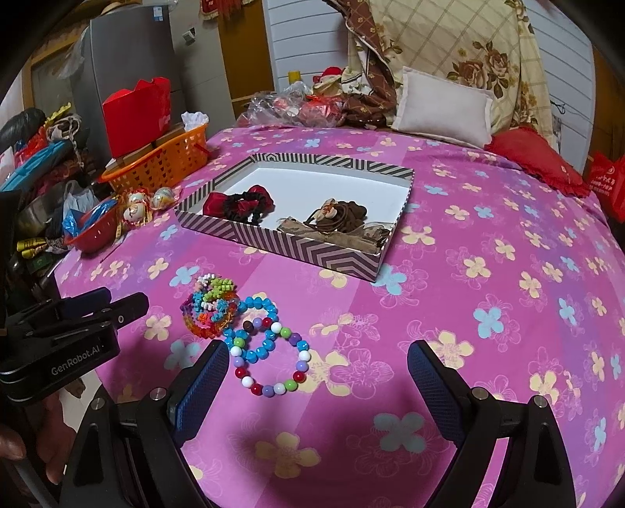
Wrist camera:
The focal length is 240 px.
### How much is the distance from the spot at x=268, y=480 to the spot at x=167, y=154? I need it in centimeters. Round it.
64 centimetres

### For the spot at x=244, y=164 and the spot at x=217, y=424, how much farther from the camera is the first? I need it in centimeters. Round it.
28 centimetres

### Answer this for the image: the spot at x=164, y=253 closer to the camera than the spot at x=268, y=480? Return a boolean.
False

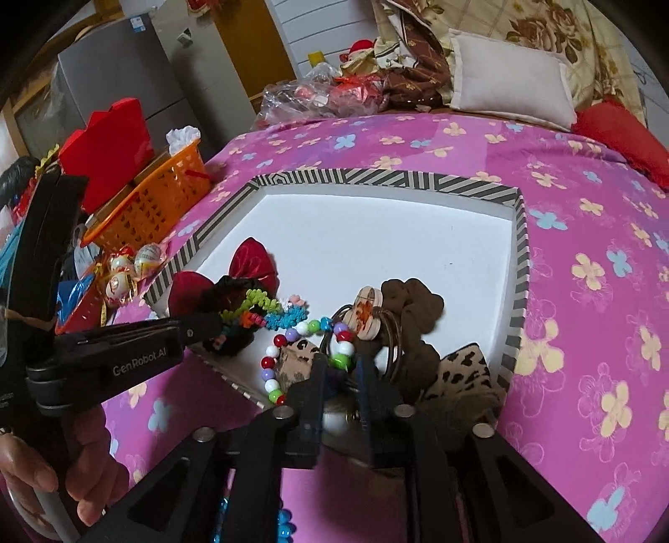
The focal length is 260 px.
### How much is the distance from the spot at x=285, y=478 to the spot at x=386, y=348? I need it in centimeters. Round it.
10 centimetres

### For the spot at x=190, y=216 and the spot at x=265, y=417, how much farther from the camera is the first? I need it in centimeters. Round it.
35 centimetres

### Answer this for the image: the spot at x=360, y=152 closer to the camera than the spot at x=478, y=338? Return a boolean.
False

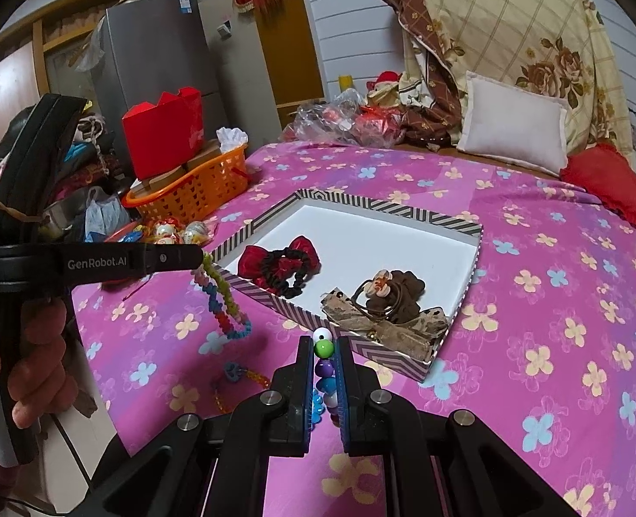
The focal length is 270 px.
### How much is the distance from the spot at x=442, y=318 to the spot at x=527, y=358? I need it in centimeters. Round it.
11 centimetres

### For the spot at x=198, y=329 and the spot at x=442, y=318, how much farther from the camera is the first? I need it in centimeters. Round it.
9 centimetres

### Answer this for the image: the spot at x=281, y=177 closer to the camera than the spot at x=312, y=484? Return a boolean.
False

